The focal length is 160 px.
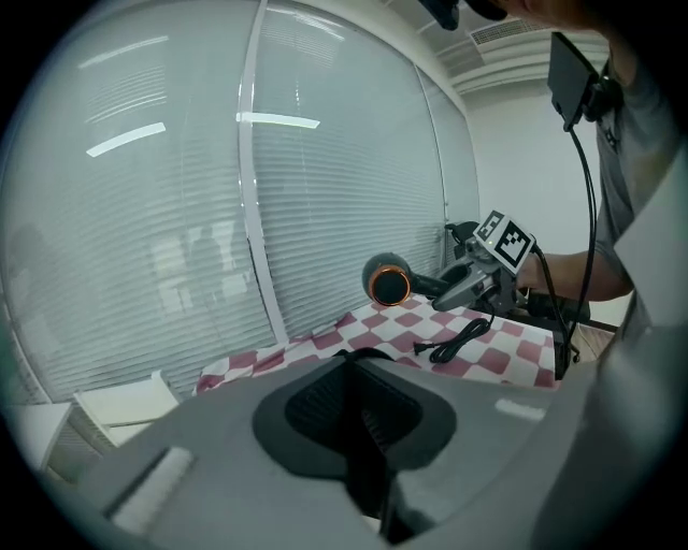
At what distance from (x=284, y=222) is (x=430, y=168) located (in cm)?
89.2

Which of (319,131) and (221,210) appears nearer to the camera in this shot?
(221,210)

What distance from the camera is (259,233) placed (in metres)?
0.374

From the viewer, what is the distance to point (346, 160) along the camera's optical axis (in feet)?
1.626

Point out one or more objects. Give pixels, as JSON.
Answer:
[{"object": "black power cord", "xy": [456, 341]}]

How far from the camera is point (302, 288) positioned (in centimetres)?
49.2

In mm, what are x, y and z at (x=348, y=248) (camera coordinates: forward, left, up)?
(563, -12, 100)

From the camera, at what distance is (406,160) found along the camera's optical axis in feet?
2.160

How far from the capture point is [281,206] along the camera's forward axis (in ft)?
1.368

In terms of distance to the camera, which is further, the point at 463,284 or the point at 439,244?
the point at 439,244

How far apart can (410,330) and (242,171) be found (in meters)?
0.625

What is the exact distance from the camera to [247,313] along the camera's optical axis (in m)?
0.406

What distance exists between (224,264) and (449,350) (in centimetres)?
56.8

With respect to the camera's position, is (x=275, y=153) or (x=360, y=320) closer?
(x=275, y=153)

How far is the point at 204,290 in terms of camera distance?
1.099ft

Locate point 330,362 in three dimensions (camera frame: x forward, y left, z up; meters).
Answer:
(0.097, 0.010, -0.055)

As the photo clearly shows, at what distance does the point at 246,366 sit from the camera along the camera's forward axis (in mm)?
343

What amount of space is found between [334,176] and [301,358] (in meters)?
0.559
